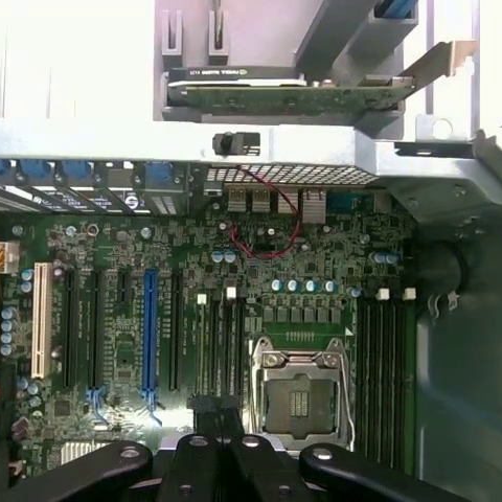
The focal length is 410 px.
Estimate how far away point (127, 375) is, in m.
0.32
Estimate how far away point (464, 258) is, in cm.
27.1
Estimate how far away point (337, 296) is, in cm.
32.5
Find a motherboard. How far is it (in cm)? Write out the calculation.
Pixel: (138, 318)
Edge pixels: (3, 337), (413, 330)
Size in pixels = √((413 - 3)² + (337 - 330)²) = 410 px
Real size ≈ 32.1 cm
Depth = focal length · real size / size in pixels = 410 · 32.1 / 410 = 32.1 cm
